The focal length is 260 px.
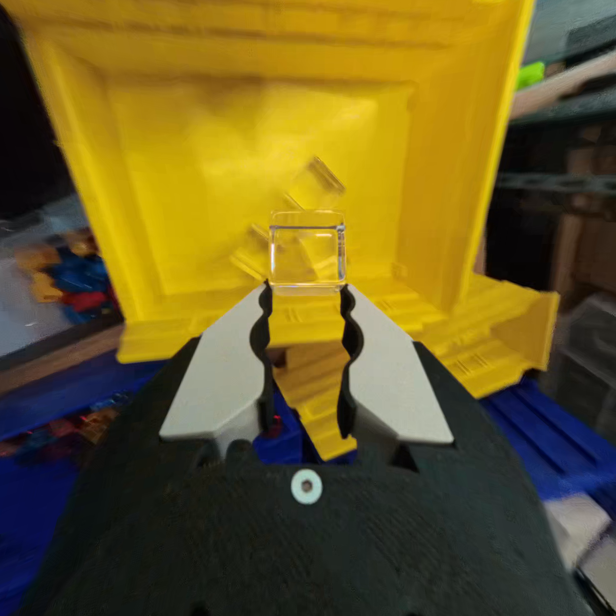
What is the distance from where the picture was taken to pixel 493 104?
0.169 meters

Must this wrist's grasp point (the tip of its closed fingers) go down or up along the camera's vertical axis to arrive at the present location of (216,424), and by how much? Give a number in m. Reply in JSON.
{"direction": "down", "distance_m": 0.043}

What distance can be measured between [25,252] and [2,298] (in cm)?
10.3

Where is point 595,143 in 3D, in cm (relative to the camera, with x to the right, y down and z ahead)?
(30.3, -17.3, 27.2)

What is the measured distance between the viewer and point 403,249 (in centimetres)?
28.3

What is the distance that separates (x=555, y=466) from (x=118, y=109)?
48.3cm

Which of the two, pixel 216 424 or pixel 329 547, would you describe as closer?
pixel 329 547

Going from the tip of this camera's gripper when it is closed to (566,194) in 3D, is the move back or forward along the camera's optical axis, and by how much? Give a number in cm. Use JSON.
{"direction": "forward", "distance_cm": 6.4}

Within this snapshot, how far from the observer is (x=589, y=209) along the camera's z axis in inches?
8.17

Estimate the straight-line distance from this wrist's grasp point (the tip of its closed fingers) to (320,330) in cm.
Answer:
7.4

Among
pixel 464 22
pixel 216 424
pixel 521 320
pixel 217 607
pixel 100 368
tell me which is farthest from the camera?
pixel 521 320

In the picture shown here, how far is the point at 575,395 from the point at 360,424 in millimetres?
587

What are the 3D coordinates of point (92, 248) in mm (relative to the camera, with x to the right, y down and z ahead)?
(-431, -120, 518)

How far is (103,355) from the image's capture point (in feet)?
0.937

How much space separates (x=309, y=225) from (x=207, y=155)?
16.3cm

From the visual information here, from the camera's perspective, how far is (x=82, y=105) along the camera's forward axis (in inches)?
6.95

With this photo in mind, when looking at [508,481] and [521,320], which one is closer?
[508,481]

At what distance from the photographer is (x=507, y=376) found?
300 mm

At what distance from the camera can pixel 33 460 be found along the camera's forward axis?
27.3 cm

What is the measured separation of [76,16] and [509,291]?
394 mm

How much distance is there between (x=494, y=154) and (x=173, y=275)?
287 millimetres

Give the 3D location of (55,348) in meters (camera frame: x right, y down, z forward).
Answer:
(-0.287, 0.046, 0.293)

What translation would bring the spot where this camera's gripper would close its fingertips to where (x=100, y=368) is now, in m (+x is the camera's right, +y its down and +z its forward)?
(-0.210, 0.076, 0.110)

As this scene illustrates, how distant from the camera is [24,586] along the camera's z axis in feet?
1.014

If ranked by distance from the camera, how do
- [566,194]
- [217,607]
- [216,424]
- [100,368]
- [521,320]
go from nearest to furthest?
[217,607]
[216,424]
[566,194]
[100,368]
[521,320]

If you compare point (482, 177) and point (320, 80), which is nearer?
point (482, 177)

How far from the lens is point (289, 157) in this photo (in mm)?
240
